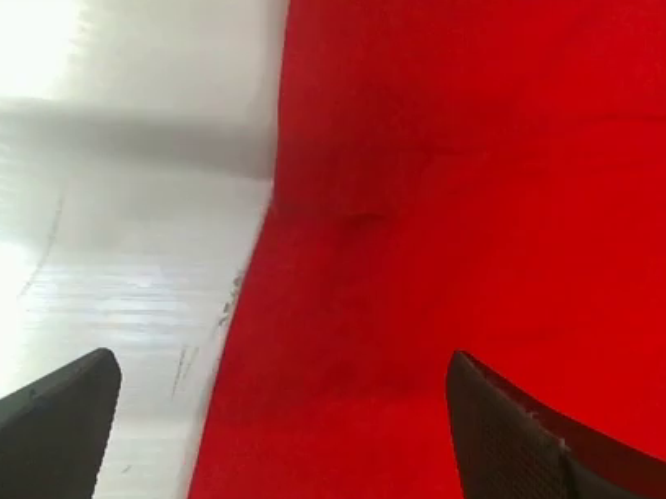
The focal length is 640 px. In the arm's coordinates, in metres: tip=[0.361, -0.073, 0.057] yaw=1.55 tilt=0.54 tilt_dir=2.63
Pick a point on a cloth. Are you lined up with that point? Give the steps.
Cloth: pixel (552, 114)
Going straight down, the gripper lands at: (243, 286)
Gap right in the image ≈ 0.092 m
Gap up in the image ≈ 0.047 m
Image right, in the arm's axes = (cos(yaw), sin(yaw)) = (cos(1.55), sin(1.55)) = (0.021, 1.000)
Image up, in the arm's axes = (-sin(yaw), cos(yaw)) = (-1.000, 0.021)
Move = gap right × image right + gap up × image up = 0.092 × (0.021, 1.000) + 0.047 × (-1.000, 0.021) = (-0.045, 0.093) m
Goal = tip + move = (0.361, -0.073) + (-0.045, 0.093) = (0.316, 0.020) m
Distance to move = √((-0.045)² + 0.093²) = 0.103 m
Lined up (within 0.02 m)? 0.103 ≥ 0.02, so no
